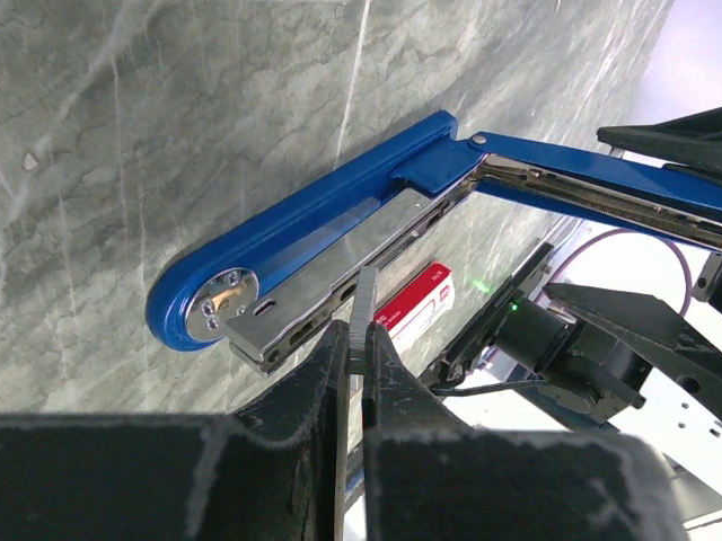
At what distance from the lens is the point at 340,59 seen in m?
0.16

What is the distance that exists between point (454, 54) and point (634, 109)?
1.441 feet

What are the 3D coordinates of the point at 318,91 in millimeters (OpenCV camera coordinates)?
(-13, -57, 156)

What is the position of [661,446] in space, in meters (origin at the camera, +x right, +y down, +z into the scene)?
(0.269, 0.158, 0.421)

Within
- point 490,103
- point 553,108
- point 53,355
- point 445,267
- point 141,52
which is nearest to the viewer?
point 141,52

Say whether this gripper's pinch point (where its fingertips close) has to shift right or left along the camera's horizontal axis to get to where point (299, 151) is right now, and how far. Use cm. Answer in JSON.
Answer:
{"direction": "left", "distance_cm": 2.1}

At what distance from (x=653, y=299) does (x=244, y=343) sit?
22.7 cm

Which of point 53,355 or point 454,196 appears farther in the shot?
point 454,196

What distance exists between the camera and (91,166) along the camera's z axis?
0.12 metres

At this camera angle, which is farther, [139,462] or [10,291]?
[10,291]

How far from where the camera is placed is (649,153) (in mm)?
205

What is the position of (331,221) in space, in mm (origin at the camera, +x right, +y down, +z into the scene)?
(-11, -19, 185)

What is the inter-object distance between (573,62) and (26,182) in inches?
12.74

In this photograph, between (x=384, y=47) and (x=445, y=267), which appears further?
(x=445, y=267)

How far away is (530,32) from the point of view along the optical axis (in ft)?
0.81

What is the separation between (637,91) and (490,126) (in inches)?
13.80

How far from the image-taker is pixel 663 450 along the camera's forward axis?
1.383 ft

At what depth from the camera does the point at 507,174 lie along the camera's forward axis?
0.21 metres

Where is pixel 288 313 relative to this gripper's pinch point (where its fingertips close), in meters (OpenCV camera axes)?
(-0.023, -0.005, 0.006)

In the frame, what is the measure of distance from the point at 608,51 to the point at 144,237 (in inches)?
14.55

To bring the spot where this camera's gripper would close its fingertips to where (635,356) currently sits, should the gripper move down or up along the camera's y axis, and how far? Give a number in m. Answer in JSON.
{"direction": "down", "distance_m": 0.060}

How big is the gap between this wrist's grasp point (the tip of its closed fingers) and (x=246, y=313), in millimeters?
36

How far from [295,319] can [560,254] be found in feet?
1.72

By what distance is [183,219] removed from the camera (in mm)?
143

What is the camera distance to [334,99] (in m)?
0.16

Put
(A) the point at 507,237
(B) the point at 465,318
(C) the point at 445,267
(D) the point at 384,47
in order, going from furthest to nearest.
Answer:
(B) the point at 465,318
(A) the point at 507,237
(C) the point at 445,267
(D) the point at 384,47

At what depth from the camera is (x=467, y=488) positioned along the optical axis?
0.03m
